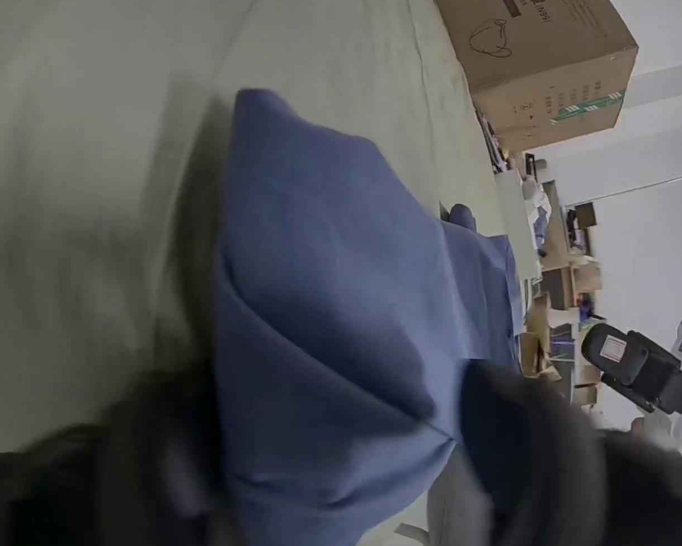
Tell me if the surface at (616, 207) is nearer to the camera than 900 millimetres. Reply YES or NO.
NO

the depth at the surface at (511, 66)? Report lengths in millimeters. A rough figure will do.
603

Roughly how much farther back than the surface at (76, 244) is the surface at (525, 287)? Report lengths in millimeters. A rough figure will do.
809

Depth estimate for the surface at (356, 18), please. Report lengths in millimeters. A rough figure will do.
201

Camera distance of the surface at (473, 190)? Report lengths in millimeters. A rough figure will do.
424

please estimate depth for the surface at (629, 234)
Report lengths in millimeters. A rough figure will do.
2040

